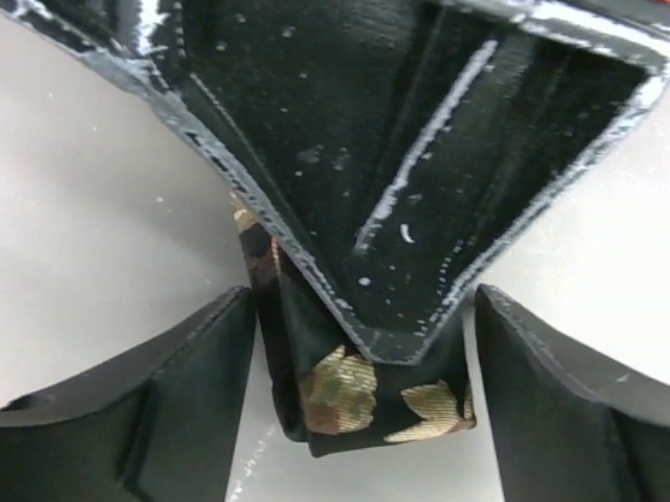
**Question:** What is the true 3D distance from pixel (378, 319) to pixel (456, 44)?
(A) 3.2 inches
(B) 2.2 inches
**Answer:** (B)

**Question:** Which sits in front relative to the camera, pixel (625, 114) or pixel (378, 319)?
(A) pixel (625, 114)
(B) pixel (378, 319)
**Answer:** (A)

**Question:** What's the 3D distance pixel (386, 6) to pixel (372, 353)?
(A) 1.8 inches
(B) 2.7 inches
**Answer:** (B)

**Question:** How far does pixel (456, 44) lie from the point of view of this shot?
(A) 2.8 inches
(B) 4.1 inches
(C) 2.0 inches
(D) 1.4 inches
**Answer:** (A)

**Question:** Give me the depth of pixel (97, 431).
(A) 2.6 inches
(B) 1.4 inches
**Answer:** (A)

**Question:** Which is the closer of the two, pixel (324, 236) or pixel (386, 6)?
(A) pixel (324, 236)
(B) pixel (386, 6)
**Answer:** (B)

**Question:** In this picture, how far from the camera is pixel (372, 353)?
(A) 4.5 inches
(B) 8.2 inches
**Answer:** (A)

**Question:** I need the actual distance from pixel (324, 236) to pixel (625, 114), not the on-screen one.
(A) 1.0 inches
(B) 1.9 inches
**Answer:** (B)

